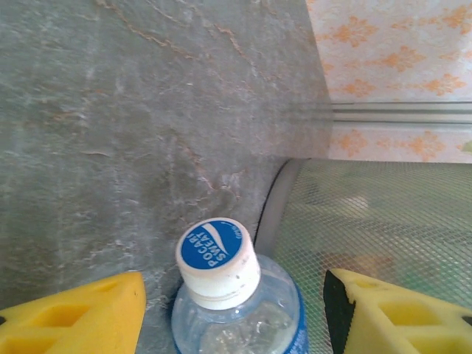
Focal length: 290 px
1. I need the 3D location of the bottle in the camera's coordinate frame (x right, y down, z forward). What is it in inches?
(0.1, 1.9, 4.4)
